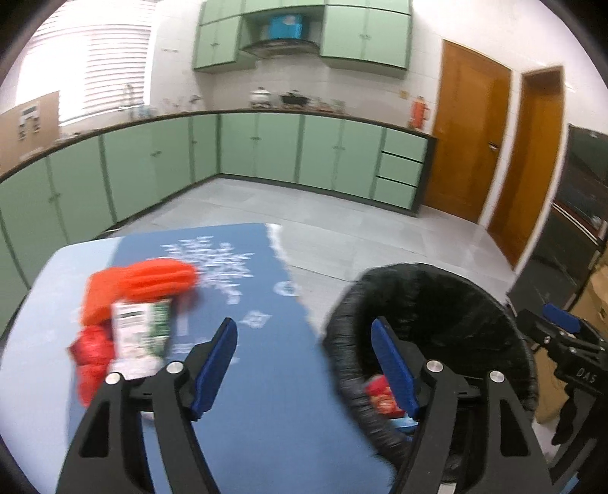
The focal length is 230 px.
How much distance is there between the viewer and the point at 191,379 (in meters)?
0.067

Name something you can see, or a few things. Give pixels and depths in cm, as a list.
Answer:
- green-and-white wrapper (141, 334): 19.4 cm
- blue table (274, 380): 20.8 cm

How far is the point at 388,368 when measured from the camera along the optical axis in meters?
0.087

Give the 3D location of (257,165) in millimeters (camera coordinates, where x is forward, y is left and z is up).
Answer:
(2132, 457, 918)

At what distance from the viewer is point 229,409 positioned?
17.6 cm

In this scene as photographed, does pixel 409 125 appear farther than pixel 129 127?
Yes

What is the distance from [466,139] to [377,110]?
0.992 metres

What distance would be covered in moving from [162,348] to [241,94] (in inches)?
115.36

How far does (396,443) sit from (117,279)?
0.341 m

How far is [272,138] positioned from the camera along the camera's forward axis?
6.370 feet

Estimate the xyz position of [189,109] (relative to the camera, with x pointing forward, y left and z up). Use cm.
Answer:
(200.7, 130.8, 168.9)

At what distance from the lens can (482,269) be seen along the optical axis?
4.384 feet

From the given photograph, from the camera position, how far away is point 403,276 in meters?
0.344

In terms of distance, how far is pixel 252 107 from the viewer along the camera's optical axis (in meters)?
2.018

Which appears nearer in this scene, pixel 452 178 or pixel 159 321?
pixel 159 321

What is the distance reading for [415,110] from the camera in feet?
5.004

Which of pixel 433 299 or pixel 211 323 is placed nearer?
pixel 211 323

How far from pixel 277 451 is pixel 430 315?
0.345 metres
